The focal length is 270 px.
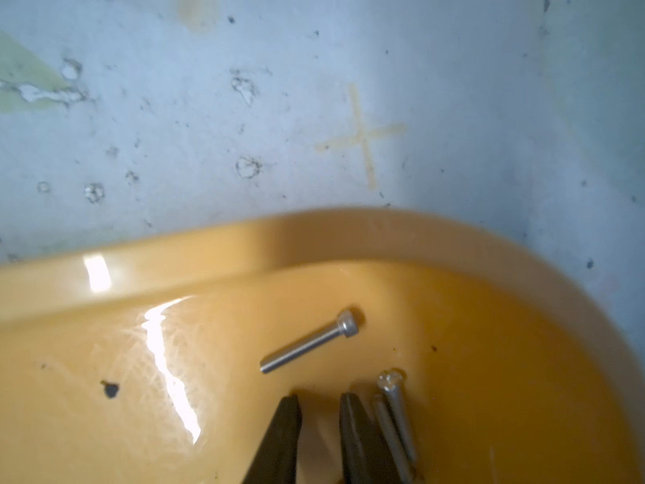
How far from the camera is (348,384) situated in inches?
3.87

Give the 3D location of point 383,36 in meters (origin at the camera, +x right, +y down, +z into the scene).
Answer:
(0.021, -0.065, 0.096)

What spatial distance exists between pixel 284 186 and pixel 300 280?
3.1cm

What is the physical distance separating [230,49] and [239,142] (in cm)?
2.7

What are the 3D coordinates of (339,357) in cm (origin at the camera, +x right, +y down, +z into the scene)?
(0.6, 3.9, 9.7)

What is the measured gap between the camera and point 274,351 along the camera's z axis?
0.310 ft

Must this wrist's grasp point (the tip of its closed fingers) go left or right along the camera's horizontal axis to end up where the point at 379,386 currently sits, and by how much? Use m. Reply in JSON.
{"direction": "right", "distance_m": 0.024}

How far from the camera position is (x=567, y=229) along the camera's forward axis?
0.112 metres

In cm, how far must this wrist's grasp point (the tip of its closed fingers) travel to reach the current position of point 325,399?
0.6

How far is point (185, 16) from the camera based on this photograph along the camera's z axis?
0.283ft

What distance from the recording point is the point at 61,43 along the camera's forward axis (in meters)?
0.081

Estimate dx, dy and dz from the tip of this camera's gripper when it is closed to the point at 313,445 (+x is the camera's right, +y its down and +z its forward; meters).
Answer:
(-0.001, 0.016, 0.004)

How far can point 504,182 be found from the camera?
4.21 inches

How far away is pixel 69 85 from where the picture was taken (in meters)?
0.082

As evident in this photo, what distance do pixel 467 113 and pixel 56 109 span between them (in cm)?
13.7

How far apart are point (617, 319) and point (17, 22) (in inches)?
9.33

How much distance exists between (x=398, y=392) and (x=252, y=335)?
0.056 metres

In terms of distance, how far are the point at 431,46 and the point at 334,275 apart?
82 mm

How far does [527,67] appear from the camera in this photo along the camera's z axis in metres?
0.105

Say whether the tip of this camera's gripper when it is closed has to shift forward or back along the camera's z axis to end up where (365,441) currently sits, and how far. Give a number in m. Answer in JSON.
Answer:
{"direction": "back", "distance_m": 0.021}

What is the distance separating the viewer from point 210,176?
0.297 ft

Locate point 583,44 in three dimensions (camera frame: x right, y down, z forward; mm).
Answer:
(97, -69, 108)
